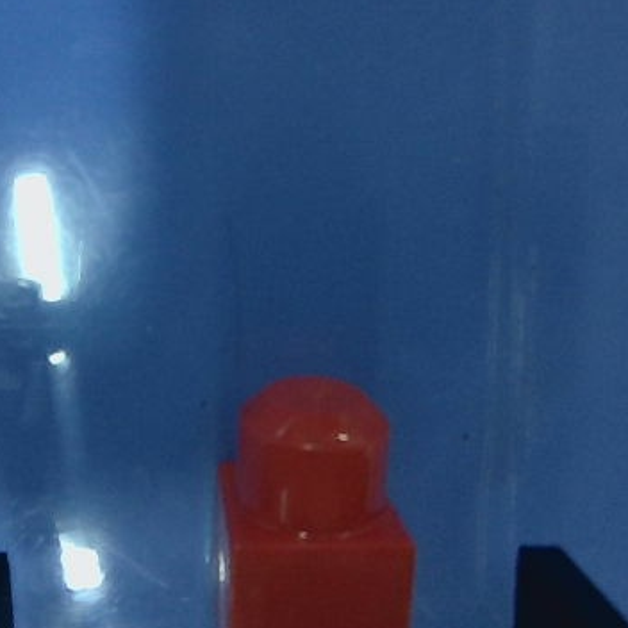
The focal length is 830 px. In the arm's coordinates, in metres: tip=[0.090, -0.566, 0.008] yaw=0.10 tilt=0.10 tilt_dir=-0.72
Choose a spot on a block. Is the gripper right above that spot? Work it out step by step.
Block: at (320, 555)
Where the gripper would land: (258, 569)
Error right in the image ≈ 0.007 m
Error up in the image ≈ 0.013 m
Image right, in the arm's axes = (cos(yaw), sin(yaw)) = (cos(0.10), sin(0.10)) = (0.995, 0.100)
Image up, in the arm's axes = (-sin(yaw), cos(yaw)) = (-0.100, 0.995)
Move = error right × image right + error up × image up = 0.007 × (0.995, 0.100) + 0.013 × (-0.100, 0.995) = (0.006, 0.014) m
Target = tip + move = (0.090, -0.566) + (0.006, 0.014) = (0.096, -0.552) m
Distance to move = √(0.006² + 0.014²) = 0.015 m
Lined up (within 0.02 m)? 0.015 < 0.02, so yes
